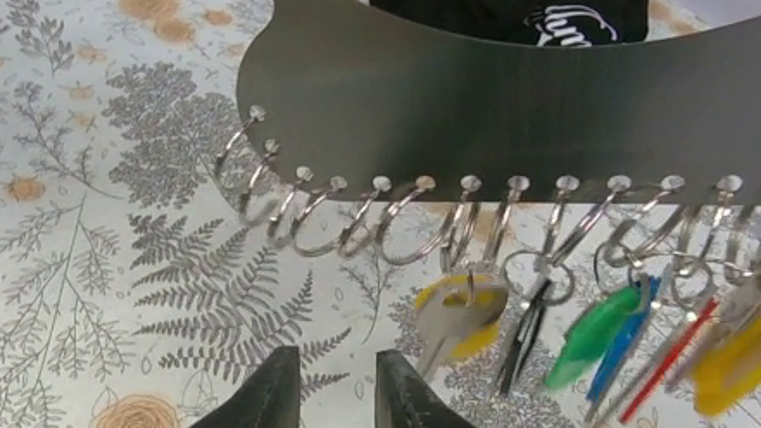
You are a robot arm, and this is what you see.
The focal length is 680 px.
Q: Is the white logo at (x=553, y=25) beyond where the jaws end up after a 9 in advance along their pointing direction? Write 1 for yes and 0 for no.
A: 1
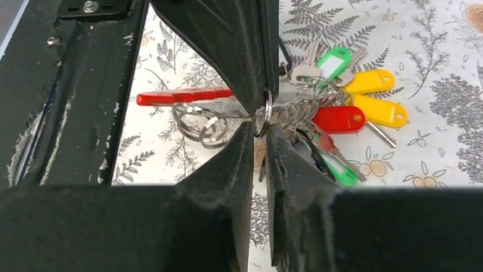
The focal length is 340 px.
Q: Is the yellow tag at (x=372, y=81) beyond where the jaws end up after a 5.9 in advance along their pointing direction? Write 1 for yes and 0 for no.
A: 0
